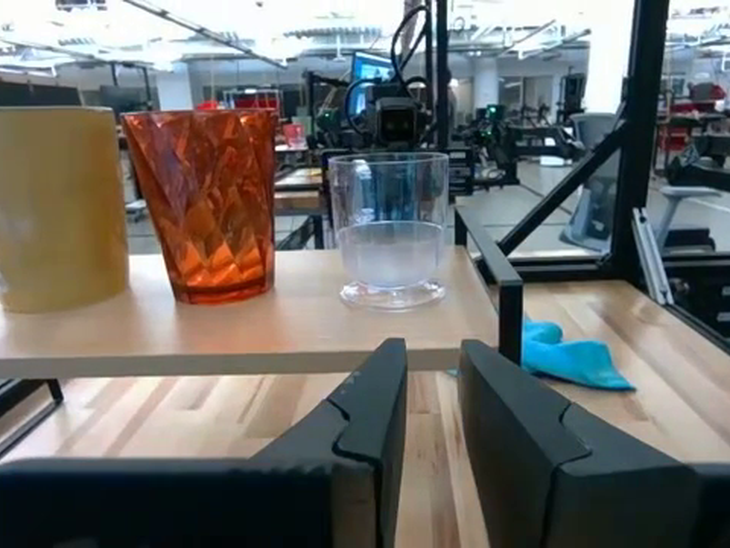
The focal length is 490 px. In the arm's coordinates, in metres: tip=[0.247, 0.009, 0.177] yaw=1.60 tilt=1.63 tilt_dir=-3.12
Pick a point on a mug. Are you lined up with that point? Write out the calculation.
Mug: pixel (37, 206)
Going straight down, the gripper lands: below the picture
Offset right in the picture ≈ -0.215 m
Offset up in the picture ≈ 0.179 m
Picture right, in the arm's axes = (cos(yaw), sin(yaw)) = (cos(1.60), sin(1.60)) = (-0.029, 1.000)
Picture up, in the arm's axes = (-sin(yaw), cos(yaw)) = (-1.000, -0.029)
Move = offset right × picture right + offset up × picture up = -0.215 × (-0.029, 1.000) + 0.179 × (-1.000, -0.029) = (-0.173, -0.220) m
Goal = tip + move = (0.247, 0.009) + (-0.173, -0.220) = (0.074, -0.211) m
Length of the move = √((-0.173)² + (-0.220)²) = 0.280 m
Lined up (within 0.02 m)? 0.280 ≥ 0.02, so no
